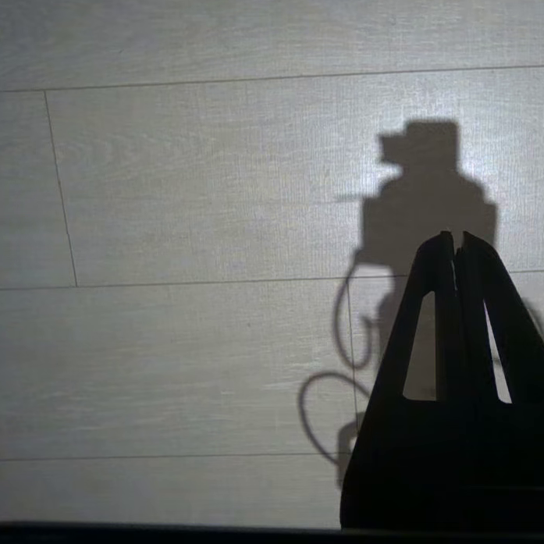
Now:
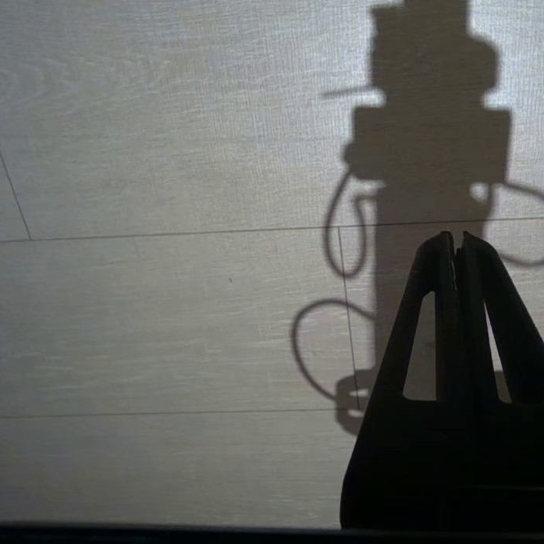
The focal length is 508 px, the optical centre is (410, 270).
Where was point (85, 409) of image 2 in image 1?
[99, 451]
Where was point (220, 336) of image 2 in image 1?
[235, 378]
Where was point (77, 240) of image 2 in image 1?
[117, 287]
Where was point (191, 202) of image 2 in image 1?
[221, 254]
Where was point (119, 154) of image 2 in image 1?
[165, 213]
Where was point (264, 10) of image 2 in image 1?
[295, 101]
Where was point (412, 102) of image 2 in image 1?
[412, 173]
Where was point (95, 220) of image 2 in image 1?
[136, 269]
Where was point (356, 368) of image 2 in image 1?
[357, 412]
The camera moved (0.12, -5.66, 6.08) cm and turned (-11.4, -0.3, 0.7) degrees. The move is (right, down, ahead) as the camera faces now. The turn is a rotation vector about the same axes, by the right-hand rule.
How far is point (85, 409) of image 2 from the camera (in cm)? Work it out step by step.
Match in image 1: (99, 451)
Lens distortion: small
Corrected for the turn = (99, 451) rotated by (11.4, 0.3, -0.7) degrees = (119, 346)
Parallax in y = 346 - 409 = -63 px
Pixels from centre = 346 - 270 = 76 px
Depth = (focal length * move down - pixels from centre * move ahead) / parallax = (508 * (-5.66) - 76 * 6.08) / (-63) = (-2875.28 - 462.08) / (-63) = -3337.36 / (-63) = 53.0 cm
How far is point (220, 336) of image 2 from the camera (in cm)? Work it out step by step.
Match in image 1: (235, 378)
Lens distortion: small
Corrected for the turn = (235, 378) rotated by (11.4, 0.3, -0.7) degrees = (243, 277)
Parallax in y = 277 - 336 = -59 px
Pixels from centre = 277 - 270 = 7 px
Depth = (focal length * move down - pixels from centre * move ahead) / parallax = (508 * (-5.66) - 7 * 6.08) / (-59) = (-2875.28 - 42.56) / (-59) = -2917.84 / (-59) = 49.5 cm
